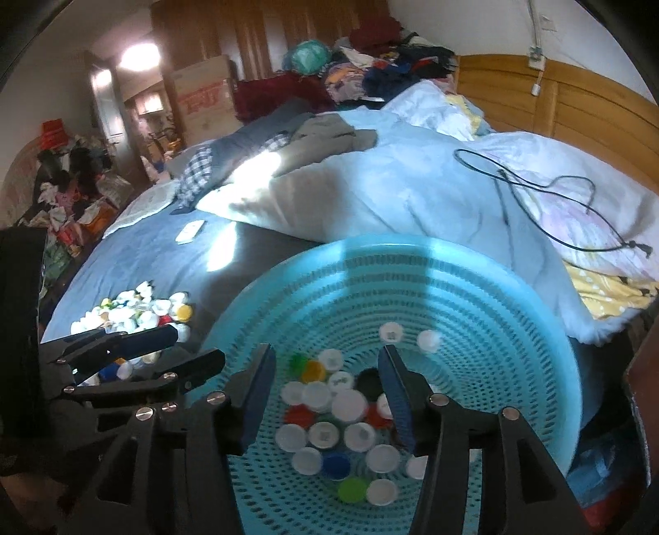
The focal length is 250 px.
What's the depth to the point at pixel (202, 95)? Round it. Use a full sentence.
The z-distance from the camera to the point at pixel (202, 95) is 119 centimeters.
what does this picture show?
a black two-fingered gripper reaches over a turquoise plastic basket holding colorful bottle caps, with a messy bed and piles of clothes behind it.
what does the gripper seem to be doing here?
it seems to be moving bottle caps between a pile and a basket.
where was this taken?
in a cluttered bedroom, on an unmade bed with blue bedding.
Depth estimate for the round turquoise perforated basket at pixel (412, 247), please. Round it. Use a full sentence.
The round turquoise perforated basket at pixel (412, 247) appears at a camera distance of 29 centimeters.
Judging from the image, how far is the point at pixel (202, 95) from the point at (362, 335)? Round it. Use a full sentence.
The point at pixel (202, 95) and the point at (362, 335) sit about 181 centimeters from each other.
